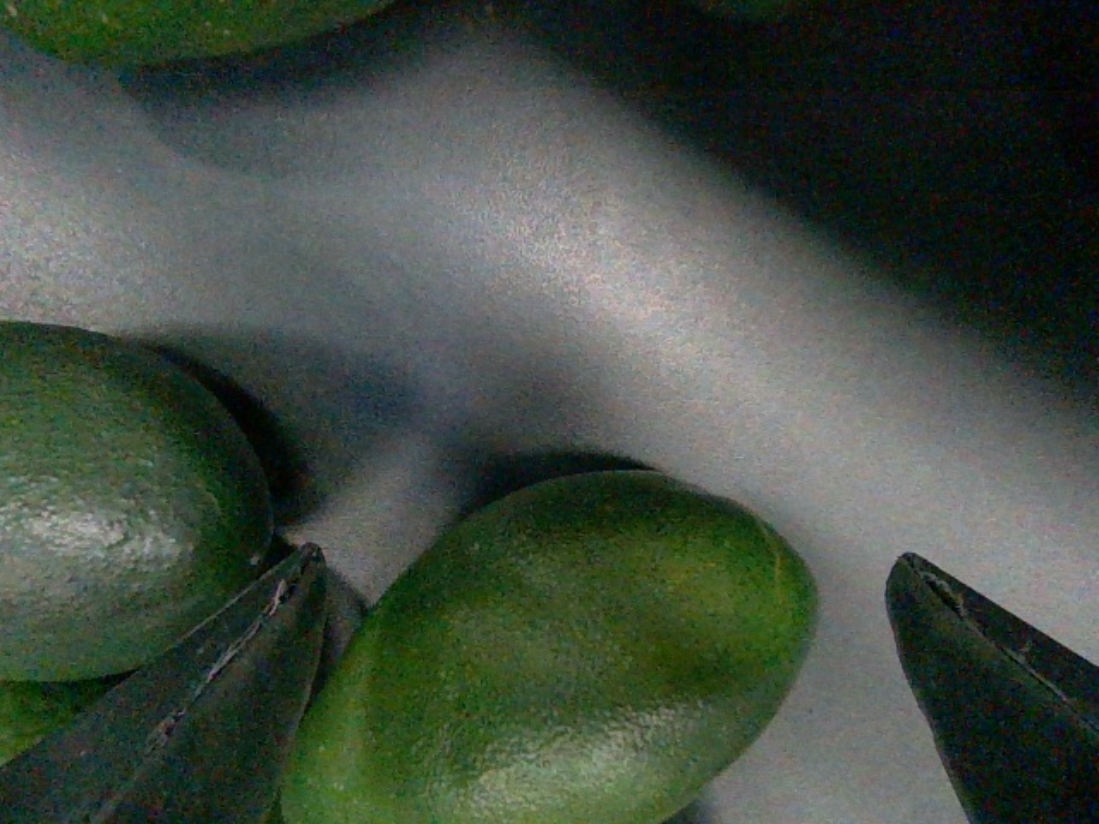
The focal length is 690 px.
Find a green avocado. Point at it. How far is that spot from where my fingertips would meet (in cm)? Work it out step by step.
Where the fingertips would meet: at (603, 573), depth ~ 10.0 cm
Green avocado: at (596, 639), depth ~ 9.7 cm
Forward = object depth - fingertip depth = 9.7 - 10.0 = -0.3 cm
Right of the fingertips ~ -0.1 cm
Down from the fingertips ~ 0.9 cm
Total distance = sqrt(forward**2 + right**2 + down**2) = sqrt((-0.3)**2 + (-0.1)**2 + 0.9**2) = 1.0 cm
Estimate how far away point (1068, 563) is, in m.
0.147
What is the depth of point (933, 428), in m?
0.142
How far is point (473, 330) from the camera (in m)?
0.137
